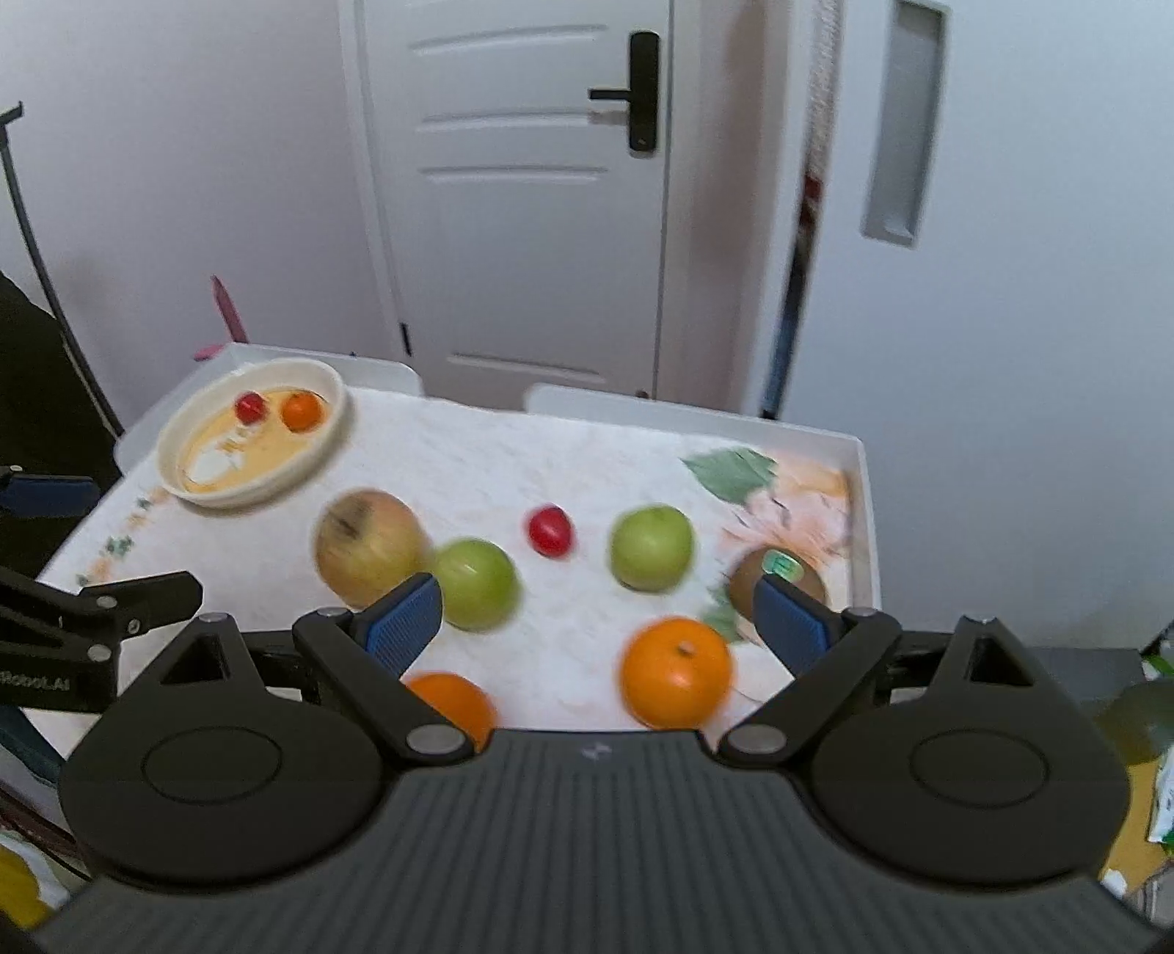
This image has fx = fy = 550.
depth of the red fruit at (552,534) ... 0.346 m.
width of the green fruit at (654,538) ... 0.049 m.
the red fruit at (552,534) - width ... 0.029 m.
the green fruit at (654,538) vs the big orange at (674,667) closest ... The big orange.
